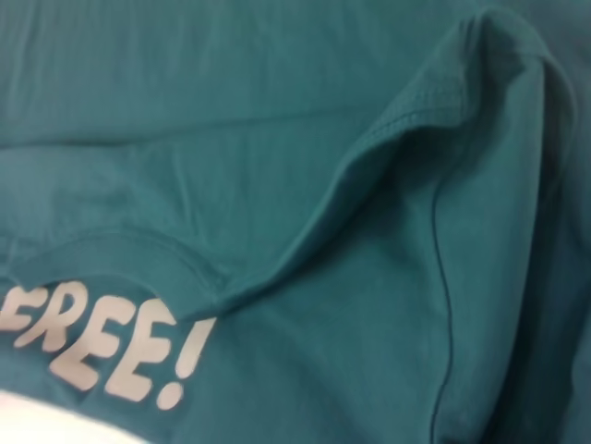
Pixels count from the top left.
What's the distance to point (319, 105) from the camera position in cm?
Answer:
27.0 cm
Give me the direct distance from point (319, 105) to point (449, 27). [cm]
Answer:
6.8 cm
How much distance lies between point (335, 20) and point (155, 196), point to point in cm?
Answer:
13.6 cm
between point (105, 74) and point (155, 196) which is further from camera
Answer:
Point (105, 74)
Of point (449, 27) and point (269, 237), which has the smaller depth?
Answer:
Point (449, 27)
